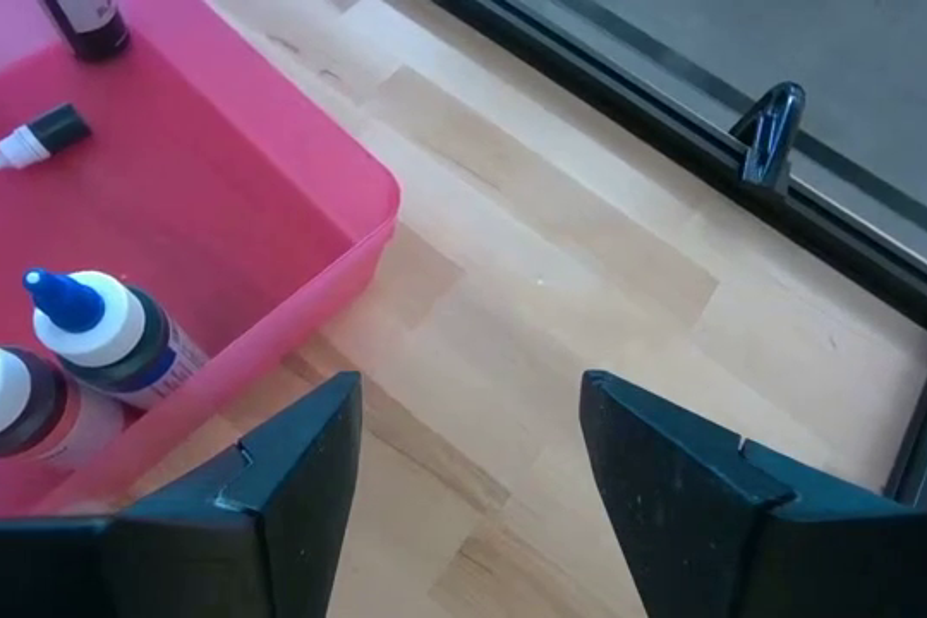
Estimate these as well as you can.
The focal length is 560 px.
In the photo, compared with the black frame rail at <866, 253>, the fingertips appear lower.
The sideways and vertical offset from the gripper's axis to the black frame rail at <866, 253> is 227 mm right and 24 mm down.
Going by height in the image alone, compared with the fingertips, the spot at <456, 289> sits higher.
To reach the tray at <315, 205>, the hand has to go left.
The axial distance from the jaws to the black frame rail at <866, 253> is 201 mm.
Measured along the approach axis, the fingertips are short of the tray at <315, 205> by 204 mm.
